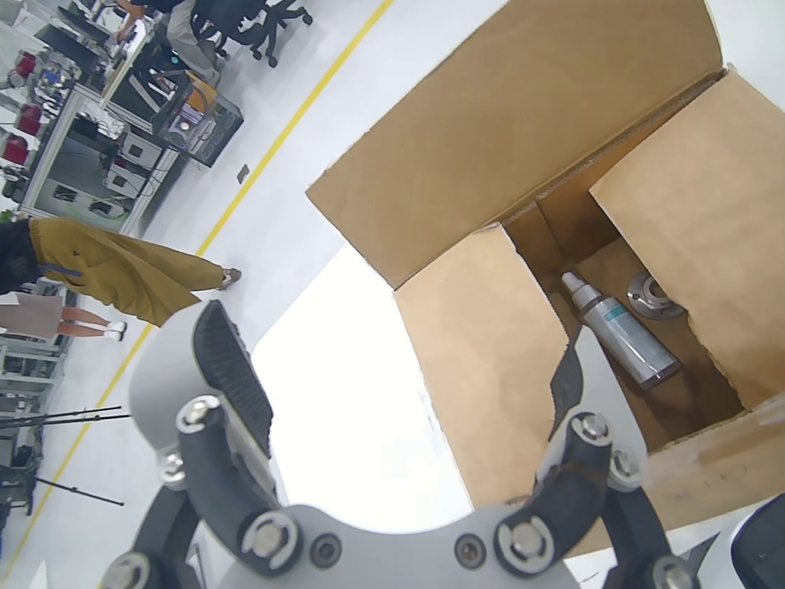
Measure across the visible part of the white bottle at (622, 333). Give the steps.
Real size ≈ 13.9 cm
Edges: (567, 272), (664, 379)
Size in pixels = sqrt((664 - 567)^2 + (379 - 272)^2) = 144 px
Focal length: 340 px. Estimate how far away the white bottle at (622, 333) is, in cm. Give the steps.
Distance = focal length * real size / size in pixels = 340 * 13.9 / 144 = 32.8 cm
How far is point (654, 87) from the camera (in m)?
0.23
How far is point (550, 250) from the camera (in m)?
0.36
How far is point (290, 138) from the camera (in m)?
2.04
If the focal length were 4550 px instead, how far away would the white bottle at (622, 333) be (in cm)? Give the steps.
Distance = focal length * real size / size in pixels = 4550 * 13.9 / 144 = 439.2 cm
